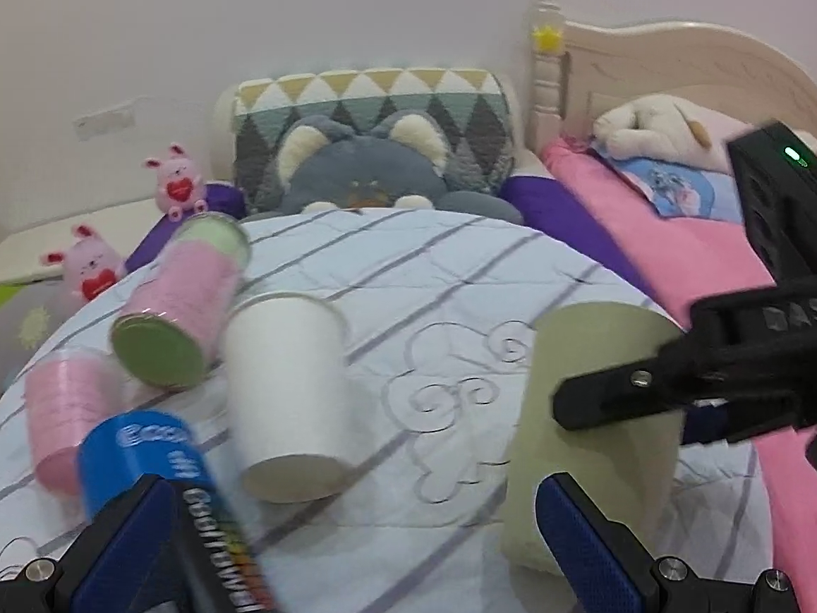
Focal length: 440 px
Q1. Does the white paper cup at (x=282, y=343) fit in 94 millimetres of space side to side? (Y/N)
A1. Y.

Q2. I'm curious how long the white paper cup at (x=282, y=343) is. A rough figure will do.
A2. ~103 millimetres.

